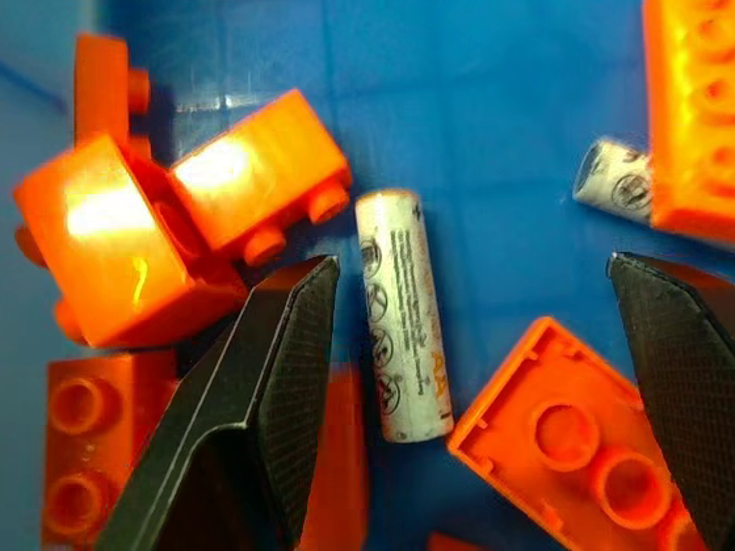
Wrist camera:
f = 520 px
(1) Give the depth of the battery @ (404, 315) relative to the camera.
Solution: ~0.103 m
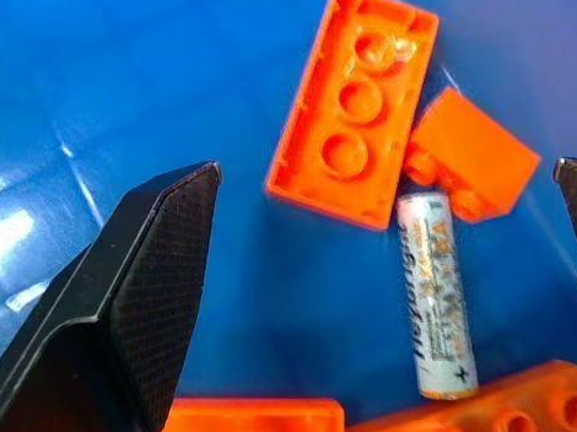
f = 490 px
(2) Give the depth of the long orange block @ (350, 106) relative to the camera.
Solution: ~0.125 m
